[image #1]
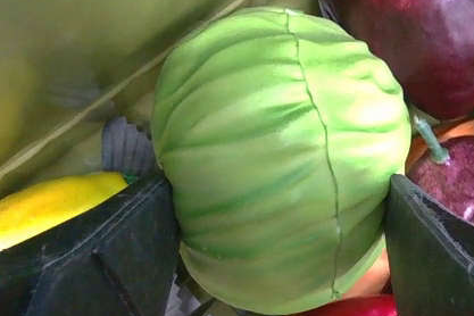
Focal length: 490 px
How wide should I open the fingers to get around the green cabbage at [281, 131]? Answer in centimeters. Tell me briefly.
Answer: Measured across, the green cabbage at [281, 131] comes to 6.5 cm.
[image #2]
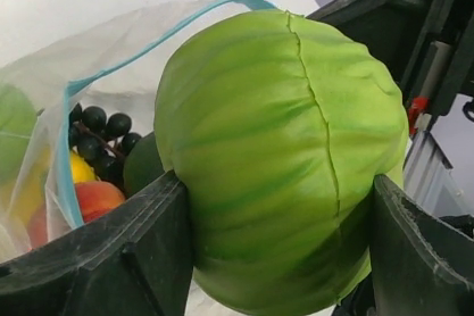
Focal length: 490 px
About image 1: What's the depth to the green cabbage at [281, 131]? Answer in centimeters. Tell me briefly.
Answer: The distance between the lens and the green cabbage at [281, 131] is 11.5 cm.
